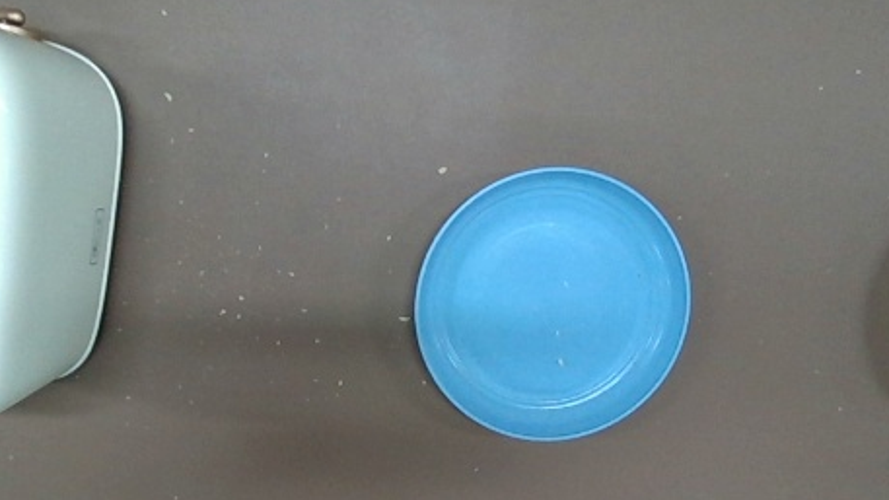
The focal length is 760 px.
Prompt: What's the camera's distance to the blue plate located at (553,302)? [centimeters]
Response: 55.3 centimeters.

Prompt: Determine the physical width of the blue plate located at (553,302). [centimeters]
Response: 19.9 centimeters.

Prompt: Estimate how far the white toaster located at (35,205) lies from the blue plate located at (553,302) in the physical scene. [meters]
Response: 0.344 meters.

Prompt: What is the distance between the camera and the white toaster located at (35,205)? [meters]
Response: 0.402 meters.

